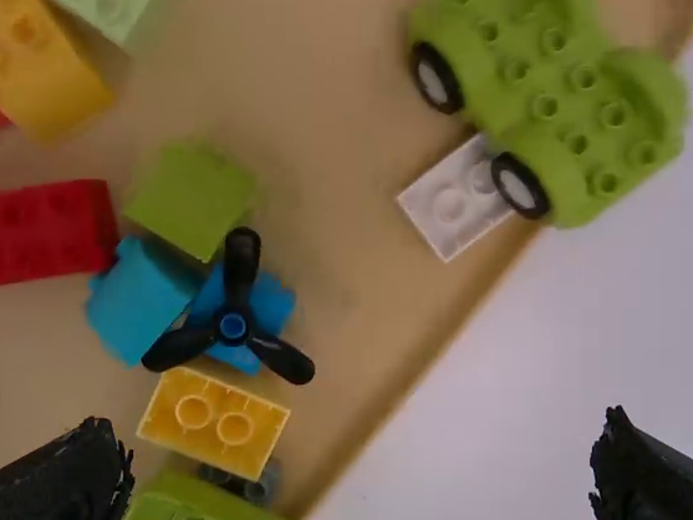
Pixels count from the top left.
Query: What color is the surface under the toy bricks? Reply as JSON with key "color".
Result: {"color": "tan"}
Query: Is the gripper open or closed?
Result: Open
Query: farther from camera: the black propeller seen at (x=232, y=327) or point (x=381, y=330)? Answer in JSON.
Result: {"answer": "point (x=381, y=330)"}
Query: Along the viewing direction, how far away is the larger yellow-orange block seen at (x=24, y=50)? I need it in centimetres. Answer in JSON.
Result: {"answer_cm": 15.8}
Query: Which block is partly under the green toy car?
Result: The white block
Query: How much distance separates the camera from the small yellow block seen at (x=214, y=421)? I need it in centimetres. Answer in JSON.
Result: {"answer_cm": 17.8}
